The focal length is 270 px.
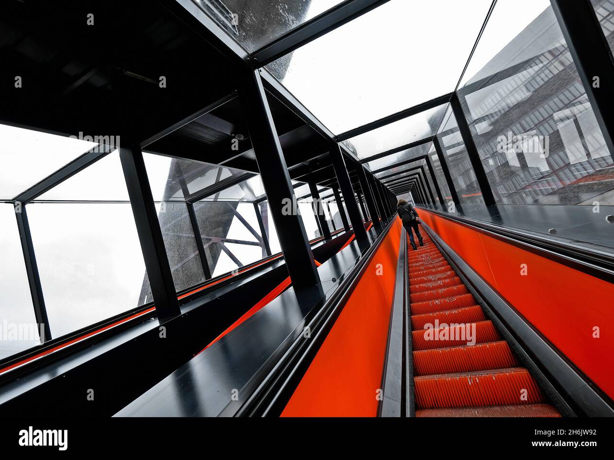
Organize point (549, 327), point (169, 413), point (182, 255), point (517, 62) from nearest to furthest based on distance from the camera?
point (169, 413), point (549, 327), point (517, 62), point (182, 255)

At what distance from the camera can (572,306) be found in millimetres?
1863

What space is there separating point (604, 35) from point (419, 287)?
375 centimetres

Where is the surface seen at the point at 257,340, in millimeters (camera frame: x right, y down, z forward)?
(-317, 710, 1724)

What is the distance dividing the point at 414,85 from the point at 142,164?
486 centimetres

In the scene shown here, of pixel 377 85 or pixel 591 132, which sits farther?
pixel 377 85

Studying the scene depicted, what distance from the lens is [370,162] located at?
1208 cm

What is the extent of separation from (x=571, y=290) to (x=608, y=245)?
1.28 ft

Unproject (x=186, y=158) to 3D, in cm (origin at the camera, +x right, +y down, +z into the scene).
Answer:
(-212, -126, 473)

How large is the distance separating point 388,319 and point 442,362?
2.76 ft

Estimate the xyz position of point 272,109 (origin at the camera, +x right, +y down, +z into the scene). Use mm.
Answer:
(-590, -2062, 4596)

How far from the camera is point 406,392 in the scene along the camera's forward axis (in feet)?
7.57

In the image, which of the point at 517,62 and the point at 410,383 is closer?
the point at 410,383

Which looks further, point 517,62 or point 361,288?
point 517,62

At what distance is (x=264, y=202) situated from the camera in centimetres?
1284

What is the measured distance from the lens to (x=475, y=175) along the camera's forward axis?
6.14 meters

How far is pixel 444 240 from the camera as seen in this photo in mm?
7643

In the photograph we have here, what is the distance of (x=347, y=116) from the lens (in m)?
5.62

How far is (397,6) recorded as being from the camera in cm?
296

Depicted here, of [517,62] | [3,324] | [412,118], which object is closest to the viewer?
[517,62]

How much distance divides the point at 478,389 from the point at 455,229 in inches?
163

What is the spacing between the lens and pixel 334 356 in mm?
1608

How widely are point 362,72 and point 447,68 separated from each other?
1817mm
